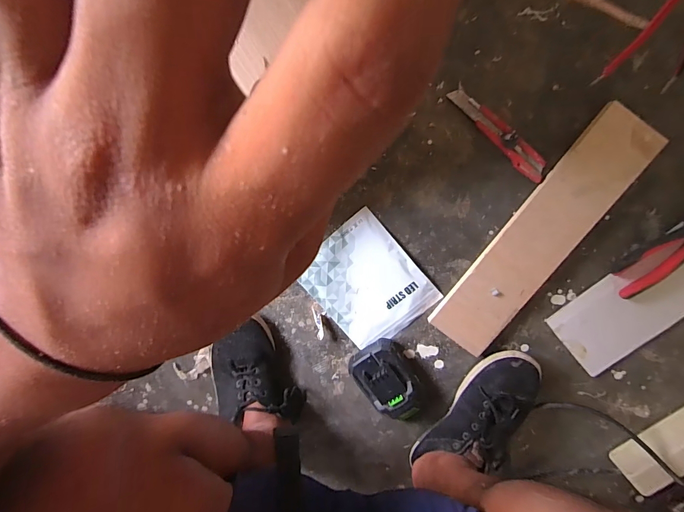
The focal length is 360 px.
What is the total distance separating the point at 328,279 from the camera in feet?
1.869

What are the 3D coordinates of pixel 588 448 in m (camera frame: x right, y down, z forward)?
(0.403, 0.314, 0.592)

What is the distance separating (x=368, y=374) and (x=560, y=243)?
0.339 meters

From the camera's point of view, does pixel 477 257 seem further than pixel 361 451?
No

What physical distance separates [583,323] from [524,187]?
229 mm

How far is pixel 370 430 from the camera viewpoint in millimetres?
621

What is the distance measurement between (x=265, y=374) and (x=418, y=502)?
0.276 metres

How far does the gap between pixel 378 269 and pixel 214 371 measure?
313 mm

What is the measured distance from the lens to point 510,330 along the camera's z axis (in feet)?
1.832

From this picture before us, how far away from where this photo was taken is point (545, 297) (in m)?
0.550

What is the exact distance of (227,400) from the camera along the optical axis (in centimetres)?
57.6

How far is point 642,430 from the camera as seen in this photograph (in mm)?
581

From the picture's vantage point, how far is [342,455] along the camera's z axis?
2.079 feet

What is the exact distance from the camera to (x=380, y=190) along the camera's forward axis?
539 millimetres

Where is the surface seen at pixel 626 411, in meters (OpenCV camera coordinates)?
(0.459, 0.251, 0.582)

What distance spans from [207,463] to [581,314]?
1.772 ft

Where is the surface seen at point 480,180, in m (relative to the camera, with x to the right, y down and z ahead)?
(0.206, -0.113, 0.533)

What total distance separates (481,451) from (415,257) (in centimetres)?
29.4

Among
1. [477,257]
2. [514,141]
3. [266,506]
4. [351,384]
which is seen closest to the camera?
[266,506]

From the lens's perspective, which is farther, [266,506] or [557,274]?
[557,274]

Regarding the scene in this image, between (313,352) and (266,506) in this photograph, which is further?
(313,352)

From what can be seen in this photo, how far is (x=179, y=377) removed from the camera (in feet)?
2.050

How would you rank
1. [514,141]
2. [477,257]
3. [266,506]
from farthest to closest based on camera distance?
[477,257]
[514,141]
[266,506]
